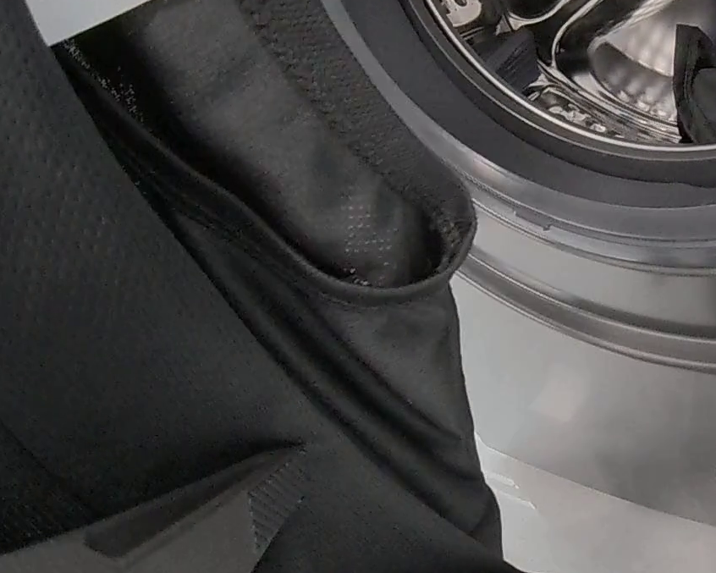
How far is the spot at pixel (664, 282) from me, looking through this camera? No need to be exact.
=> 18 centimeters, roughly.
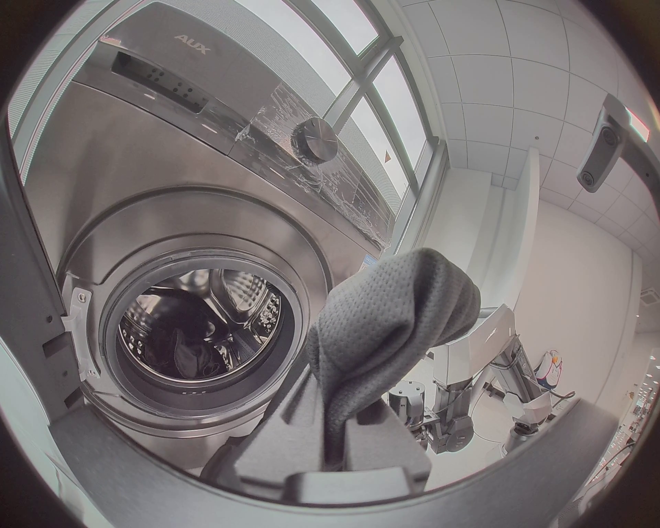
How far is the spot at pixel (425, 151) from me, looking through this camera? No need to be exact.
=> 205 centimeters, roughly.
